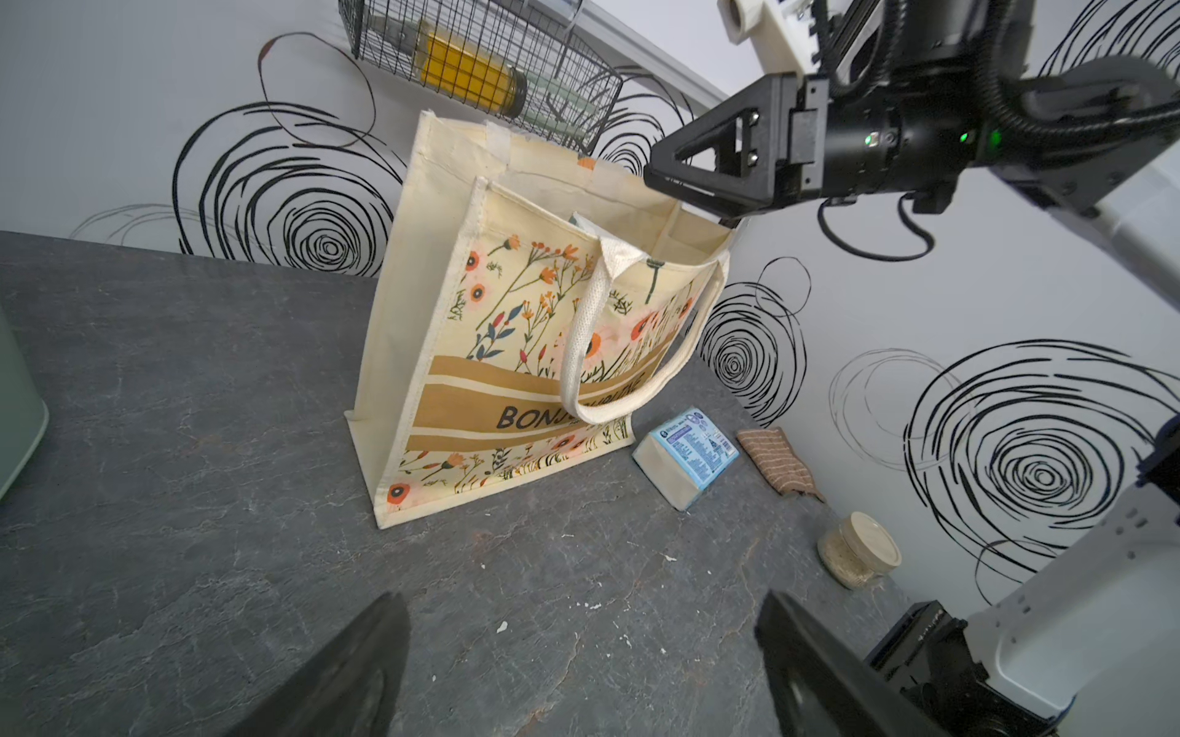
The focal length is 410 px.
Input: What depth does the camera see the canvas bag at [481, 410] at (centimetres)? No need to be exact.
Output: 35
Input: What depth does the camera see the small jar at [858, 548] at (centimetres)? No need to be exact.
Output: 57
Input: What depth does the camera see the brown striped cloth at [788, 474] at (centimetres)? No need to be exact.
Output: 71
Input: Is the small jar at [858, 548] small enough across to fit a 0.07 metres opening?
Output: no
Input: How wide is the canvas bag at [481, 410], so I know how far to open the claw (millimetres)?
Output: 286
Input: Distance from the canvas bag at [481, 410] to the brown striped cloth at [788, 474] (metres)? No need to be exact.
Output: 0.59
